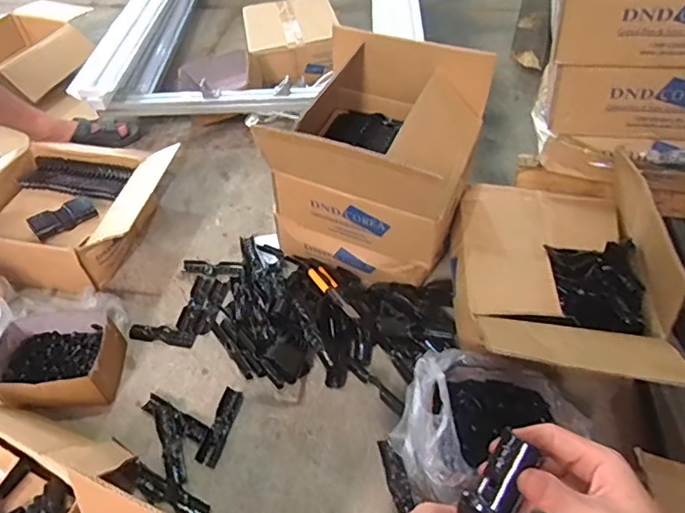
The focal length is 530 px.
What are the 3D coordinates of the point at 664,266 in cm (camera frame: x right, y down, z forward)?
(46.7, 1.1, 82.4)

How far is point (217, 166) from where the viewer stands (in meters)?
1.352

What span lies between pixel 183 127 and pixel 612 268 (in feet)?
3.549

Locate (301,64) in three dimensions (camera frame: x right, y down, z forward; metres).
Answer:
(-0.115, -0.536, 1.437)

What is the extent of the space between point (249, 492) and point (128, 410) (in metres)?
0.260

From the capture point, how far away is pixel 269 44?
146.8 centimetres

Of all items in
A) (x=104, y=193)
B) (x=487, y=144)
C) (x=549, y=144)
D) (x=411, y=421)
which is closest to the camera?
(x=411, y=421)

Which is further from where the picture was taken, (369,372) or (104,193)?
(104,193)

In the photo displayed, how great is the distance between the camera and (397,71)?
98.4cm

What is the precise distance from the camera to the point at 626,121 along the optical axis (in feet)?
2.935

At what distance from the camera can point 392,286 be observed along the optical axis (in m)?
1.003

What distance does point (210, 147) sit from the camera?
138.2 centimetres

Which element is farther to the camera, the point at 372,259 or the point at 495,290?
the point at 372,259

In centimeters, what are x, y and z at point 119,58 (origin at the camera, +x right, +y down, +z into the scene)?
(-57.9, -51.4, 129.8)

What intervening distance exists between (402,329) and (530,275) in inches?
9.37

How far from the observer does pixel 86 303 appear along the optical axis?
984 millimetres

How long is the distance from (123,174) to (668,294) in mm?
1051

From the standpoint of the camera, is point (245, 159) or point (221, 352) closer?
point (221, 352)

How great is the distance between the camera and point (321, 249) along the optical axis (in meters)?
1.037

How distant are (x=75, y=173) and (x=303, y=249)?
58.5 cm

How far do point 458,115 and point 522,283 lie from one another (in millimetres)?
316

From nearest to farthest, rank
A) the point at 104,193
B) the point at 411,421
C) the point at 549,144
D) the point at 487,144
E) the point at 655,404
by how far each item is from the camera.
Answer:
the point at 411,421 < the point at 655,404 < the point at 549,144 < the point at 104,193 < the point at 487,144

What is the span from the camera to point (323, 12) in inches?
58.79
